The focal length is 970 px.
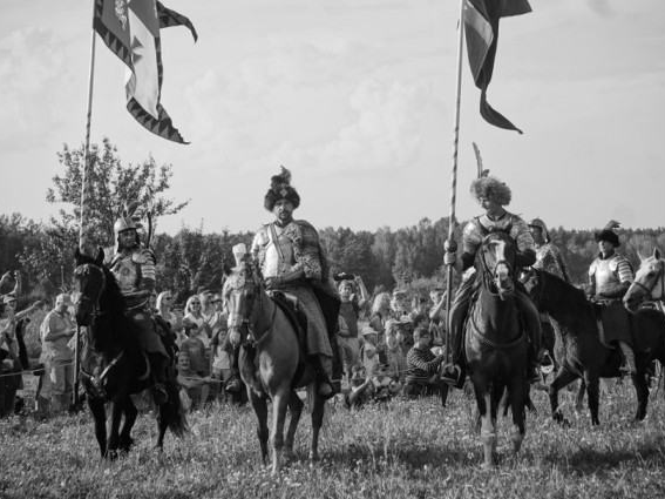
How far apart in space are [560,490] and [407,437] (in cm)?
344

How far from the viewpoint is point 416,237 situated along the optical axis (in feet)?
254

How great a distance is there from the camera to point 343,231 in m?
62.4

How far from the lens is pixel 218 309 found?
2013 cm

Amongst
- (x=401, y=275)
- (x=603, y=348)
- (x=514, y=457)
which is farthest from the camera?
(x=401, y=275)

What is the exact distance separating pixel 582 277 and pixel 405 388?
1884 inches

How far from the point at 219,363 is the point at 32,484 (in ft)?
25.8

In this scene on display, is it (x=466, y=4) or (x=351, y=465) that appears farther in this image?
(x=466, y=4)

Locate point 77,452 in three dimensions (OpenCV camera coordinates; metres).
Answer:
(-3.13, 2.50, 11.91)

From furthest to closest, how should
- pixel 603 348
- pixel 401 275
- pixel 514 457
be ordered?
pixel 401 275
pixel 603 348
pixel 514 457

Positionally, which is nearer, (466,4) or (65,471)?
(65,471)

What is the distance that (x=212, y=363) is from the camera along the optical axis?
59.6 feet

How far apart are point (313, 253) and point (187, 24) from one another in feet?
28.7

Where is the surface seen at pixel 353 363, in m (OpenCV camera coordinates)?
(0.38, 2.07, 17.53)

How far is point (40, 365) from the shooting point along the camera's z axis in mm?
19499

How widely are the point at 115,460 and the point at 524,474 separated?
16.0 ft

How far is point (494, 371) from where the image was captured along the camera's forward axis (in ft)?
33.9

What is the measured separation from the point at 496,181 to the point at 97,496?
5.43m

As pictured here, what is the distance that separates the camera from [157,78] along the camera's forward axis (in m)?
17.4

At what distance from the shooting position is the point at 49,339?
682 inches

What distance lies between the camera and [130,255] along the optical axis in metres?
12.0

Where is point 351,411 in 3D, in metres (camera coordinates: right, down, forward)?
(0.29, 2.50, 14.90)
